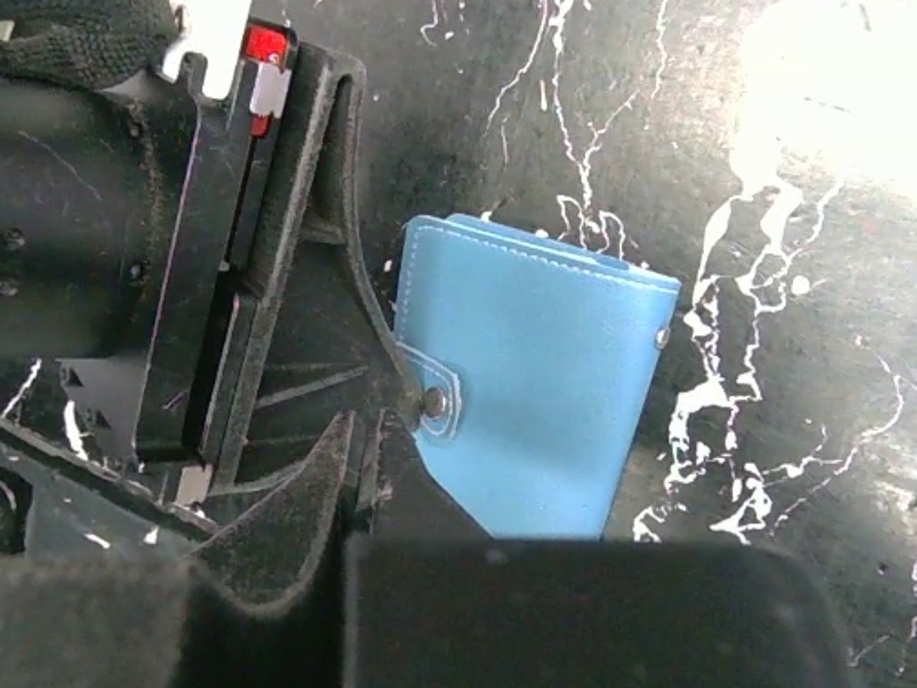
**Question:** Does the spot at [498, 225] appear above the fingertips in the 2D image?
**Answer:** Yes.

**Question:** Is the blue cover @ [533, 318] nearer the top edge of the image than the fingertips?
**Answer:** Yes.

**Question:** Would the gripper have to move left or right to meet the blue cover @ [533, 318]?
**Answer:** Right.

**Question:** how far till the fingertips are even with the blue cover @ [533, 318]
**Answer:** Approx. 6.2 cm.

